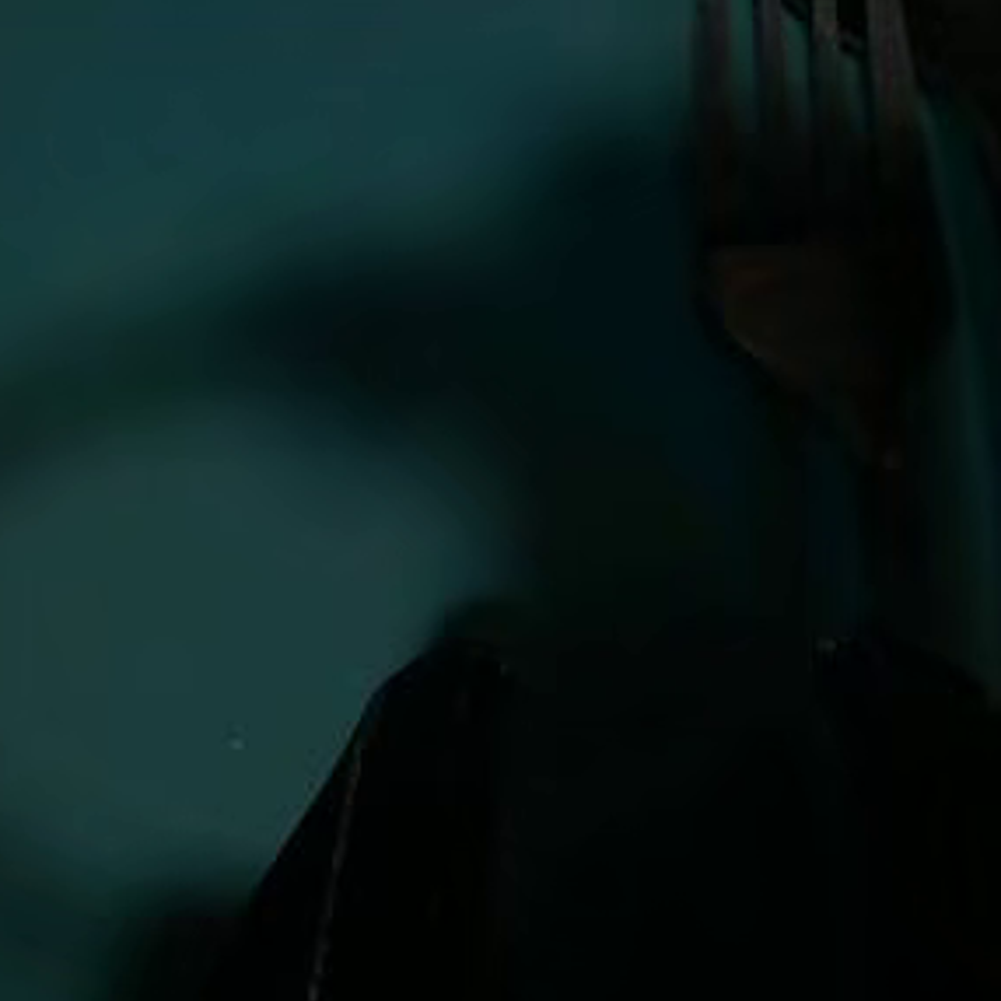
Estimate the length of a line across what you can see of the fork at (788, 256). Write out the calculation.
Real size ≈ 2.2 cm
Edge pixels: (696, 271), (935, 233)
Size in pixels = √((935 − 696)² + (271 − 233)²) = 242 px
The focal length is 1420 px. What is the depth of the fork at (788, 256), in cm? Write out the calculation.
Distance from the camera = focal length × real size ÷ size in pixels = 1420 × 2.2 ÷ 242 = 12.9 cm
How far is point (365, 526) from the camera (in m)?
0.12
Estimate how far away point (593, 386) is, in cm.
13.0
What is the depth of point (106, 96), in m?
0.14
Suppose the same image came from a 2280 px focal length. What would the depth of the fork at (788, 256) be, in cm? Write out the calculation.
Distance from the camera = focal length × real size ÷ size in pixels = 2280 × 2.2 ÷ 242 = 20.7 cm
